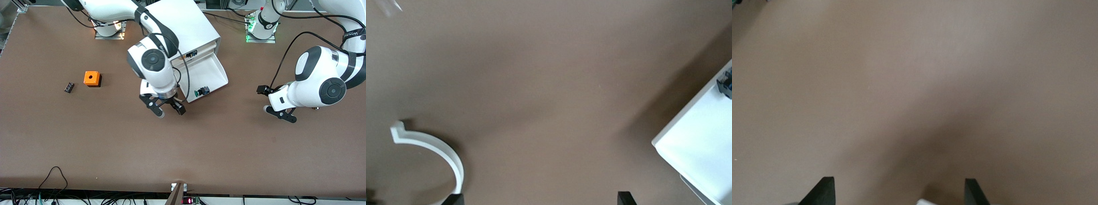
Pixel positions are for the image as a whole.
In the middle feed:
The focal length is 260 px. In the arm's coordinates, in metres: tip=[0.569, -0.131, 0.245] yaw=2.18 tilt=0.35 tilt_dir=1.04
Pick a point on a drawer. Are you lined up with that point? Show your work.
Drawer: pixel (724, 150)
Where the gripper would land: (526, 77)
Offset right in the picture ≈ 0.316 m
Offset up in the picture ≈ -0.125 m
Picture right, in the arm's axes = (cos(yaw), sin(yaw)) = (cos(2.18), sin(2.18)) = (-0.572, 0.820)
Picture up, in the arm's axes = (-sin(yaw), cos(yaw)) = (-0.820, -0.572)
Move = offset right · picture right + offset up · picture up = 0.316 · (-0.572, 0.820) + (-0.125) · (-0.820, -0.572) = (-0.078, 0.331) m
New position = tip + move = (0.569, -0.131) + (-0.078, 0.331) = (0.491, 0.200) m
Length of the move = √((-0.078)² + 0.331²) = 0.340 m
Lined up (within 0.02 m)? 0.340 ≥ 0.02, so no
